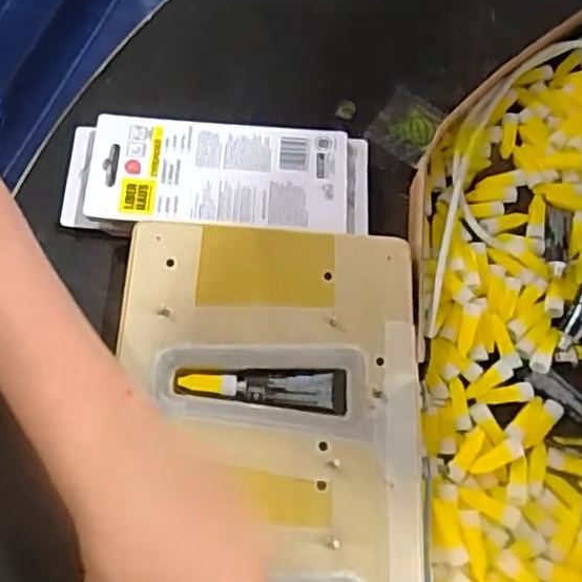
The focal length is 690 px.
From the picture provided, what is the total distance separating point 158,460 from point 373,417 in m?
0.141

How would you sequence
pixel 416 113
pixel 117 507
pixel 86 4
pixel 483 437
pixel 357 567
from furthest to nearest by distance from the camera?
1. pixel 86 4
2. pixel 416 113
3. pixel 483 437
4. pixel 357 567
5. pixel 117 507

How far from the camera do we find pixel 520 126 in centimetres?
47.5

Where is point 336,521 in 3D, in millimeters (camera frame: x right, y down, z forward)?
(21, 111, 373)

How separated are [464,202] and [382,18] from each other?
0.482 feet

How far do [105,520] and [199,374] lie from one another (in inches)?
4.73

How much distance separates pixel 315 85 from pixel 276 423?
0.775 ft

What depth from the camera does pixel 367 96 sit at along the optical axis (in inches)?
18.77

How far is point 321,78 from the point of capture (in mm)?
478

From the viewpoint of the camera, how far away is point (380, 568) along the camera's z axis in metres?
0.370

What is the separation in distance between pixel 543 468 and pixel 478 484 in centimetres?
4.0

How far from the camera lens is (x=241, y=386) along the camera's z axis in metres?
0.385

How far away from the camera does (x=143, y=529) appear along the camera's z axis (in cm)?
27.5

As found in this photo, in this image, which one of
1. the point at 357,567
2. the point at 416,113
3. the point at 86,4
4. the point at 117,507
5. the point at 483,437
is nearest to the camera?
the point at 117,507

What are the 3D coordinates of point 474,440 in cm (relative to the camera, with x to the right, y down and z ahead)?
(10.0, 7.9, 41.8)

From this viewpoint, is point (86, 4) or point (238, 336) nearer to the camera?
point (238, 336)

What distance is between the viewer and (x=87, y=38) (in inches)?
28.22

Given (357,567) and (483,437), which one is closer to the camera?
(357,567)

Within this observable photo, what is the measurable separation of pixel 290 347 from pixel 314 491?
72 mm

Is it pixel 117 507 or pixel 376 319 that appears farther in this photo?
pixel 376 319

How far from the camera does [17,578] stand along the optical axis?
1.259 feet

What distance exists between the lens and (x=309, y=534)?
37.0cm

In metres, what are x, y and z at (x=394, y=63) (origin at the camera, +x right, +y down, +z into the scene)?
(0.073, -0.163, 0.480)
